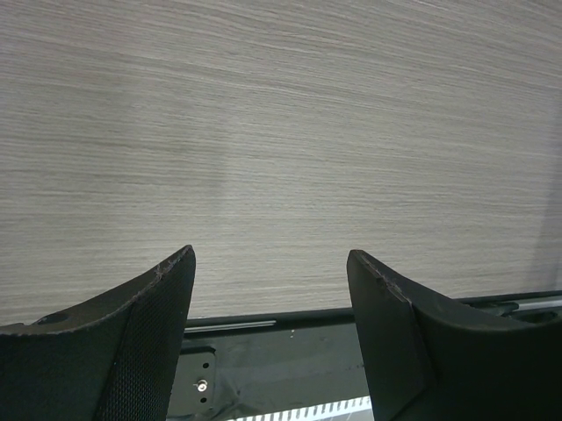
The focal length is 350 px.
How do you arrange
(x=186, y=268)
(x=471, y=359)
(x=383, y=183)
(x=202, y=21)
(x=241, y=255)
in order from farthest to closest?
(x=383, y=183) > (x=241, y=255) > (x=202, y=21) > (x=186, y=268) > (x=471, y=359)

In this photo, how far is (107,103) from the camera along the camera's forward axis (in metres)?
0.269

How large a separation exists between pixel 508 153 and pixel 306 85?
0.290 metres

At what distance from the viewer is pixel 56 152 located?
10.40 inches

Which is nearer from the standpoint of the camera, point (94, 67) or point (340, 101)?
point (94, 67)

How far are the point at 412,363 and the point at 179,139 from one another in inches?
10.32

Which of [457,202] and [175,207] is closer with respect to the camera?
[175,207]

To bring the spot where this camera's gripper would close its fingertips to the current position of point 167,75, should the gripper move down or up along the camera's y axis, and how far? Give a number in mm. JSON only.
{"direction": "up", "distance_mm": 130}

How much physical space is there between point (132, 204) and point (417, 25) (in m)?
0.328

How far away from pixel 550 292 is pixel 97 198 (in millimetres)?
632

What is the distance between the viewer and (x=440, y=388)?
0.068 m

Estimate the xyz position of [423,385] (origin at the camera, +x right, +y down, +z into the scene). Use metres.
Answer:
(0.031, 0.038, 0.075)

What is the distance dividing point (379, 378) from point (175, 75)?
267 millimetres

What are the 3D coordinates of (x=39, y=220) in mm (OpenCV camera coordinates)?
(-192, 6, 270)

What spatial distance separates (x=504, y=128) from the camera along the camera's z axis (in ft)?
1.378

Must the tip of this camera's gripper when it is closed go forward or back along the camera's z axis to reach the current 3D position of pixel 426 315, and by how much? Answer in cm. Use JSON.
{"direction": "back", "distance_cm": 7.3}

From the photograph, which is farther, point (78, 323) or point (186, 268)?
point (186, 268)

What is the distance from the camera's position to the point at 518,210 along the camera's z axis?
0.462 meters

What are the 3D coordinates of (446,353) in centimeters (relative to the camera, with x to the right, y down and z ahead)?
(3.1, 2.7, 6.5)

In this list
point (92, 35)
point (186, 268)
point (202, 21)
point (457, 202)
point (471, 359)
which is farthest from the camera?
point (457, 202)

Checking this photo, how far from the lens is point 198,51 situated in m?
0.283

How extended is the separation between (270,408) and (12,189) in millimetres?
331

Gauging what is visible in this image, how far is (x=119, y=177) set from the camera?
284mm

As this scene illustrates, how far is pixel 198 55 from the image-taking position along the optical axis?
28.4 centimetres

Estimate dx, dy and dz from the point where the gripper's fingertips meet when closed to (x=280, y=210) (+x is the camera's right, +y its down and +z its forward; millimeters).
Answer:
(2, -20, 191)

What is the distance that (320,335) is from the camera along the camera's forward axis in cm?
38.9

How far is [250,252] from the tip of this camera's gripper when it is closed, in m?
0.193
